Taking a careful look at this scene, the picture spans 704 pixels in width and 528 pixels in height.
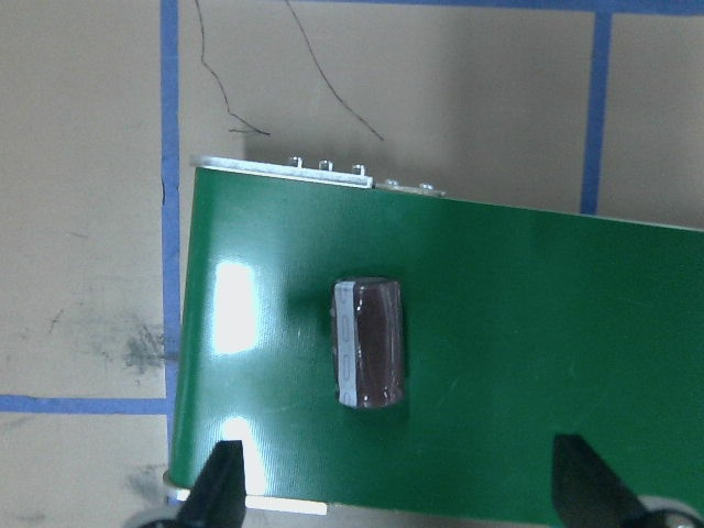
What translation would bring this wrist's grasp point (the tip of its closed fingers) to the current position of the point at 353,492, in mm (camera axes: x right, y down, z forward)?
(-13, 50, 81)

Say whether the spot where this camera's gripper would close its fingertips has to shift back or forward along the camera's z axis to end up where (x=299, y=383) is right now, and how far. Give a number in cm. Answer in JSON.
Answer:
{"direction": "forward", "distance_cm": 7.7}

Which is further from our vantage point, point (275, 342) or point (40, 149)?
point (40, 149)

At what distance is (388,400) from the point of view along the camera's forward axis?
8.86 inches

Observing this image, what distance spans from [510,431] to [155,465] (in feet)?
0.708

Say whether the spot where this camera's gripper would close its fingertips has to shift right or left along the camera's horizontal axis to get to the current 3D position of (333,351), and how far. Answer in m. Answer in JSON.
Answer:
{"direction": "left", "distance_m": 0.022}

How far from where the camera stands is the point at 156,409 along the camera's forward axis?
1.019 feet

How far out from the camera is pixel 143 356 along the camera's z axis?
0.307 metres

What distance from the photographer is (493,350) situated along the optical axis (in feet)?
0.782

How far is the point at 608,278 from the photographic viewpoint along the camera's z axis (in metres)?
0.237

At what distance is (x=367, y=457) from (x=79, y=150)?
0.766 ft

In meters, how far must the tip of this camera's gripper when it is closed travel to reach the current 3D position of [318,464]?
0.093

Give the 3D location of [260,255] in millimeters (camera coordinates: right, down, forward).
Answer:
(-44, -3, 231)

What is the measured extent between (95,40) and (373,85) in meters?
0.159

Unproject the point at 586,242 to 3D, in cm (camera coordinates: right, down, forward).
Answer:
(10.6, -0.9, 23.4)

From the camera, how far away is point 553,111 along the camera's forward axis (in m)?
0.293

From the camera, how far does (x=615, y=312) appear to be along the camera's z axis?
23.8 centimetres

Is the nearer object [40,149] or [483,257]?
[483,257]

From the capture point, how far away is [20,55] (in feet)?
0.939

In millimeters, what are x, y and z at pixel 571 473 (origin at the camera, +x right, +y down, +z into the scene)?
(56, 55, 133)

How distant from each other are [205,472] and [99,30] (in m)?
0.265

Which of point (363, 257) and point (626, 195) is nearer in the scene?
point (363, 257)

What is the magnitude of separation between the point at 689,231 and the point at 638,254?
2.6 centimetres

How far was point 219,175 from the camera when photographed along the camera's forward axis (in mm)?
226

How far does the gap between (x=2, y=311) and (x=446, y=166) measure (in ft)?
0.908
